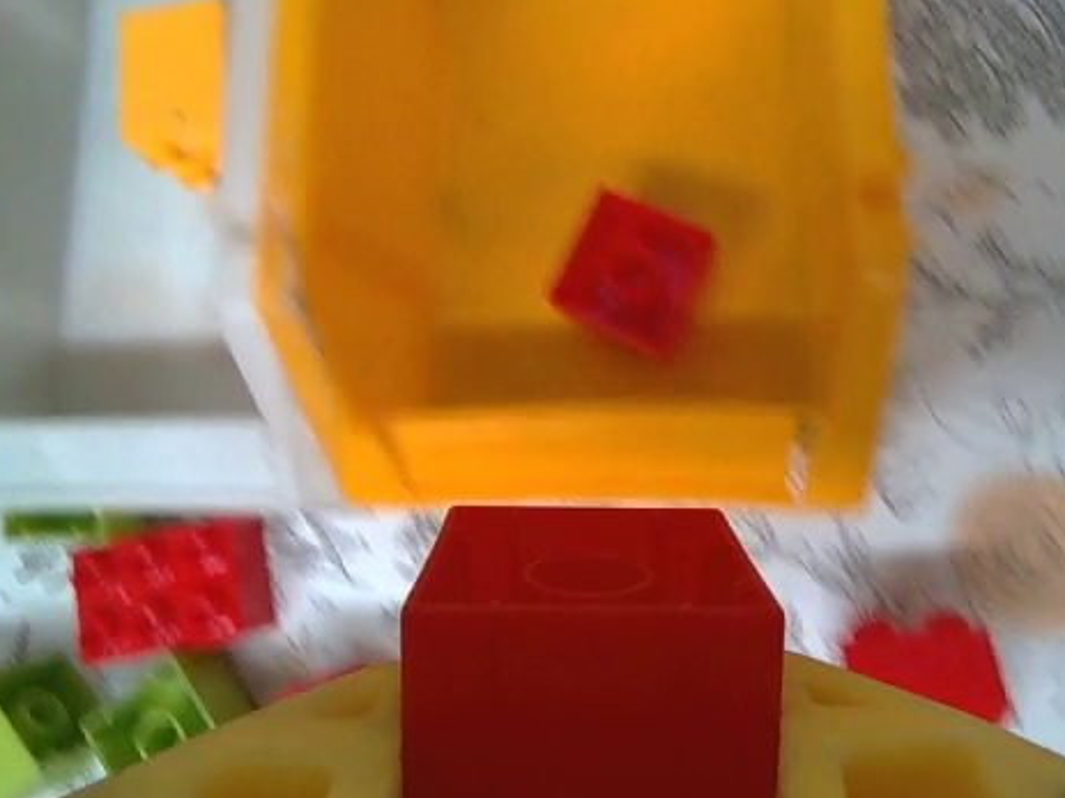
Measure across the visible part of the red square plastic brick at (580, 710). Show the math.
Real size ≈ 2.6 cm
Opposite edges: (401, 710), (780, 710)
Size in pixels = 780 - 401 = 379 px
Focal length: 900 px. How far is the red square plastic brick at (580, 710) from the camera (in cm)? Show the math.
Distance = focal length · real size / size in pixels = 900 · 2.6 / 379 = 6.2 cm
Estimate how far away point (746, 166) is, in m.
0.239
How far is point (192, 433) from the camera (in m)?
0.213
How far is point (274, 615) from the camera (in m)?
0.247
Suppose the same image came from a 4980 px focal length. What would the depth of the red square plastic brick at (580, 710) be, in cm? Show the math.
Distance = focal length · real size / size in pixels = 4980 · 2.6 / 379 = 34.2 cm
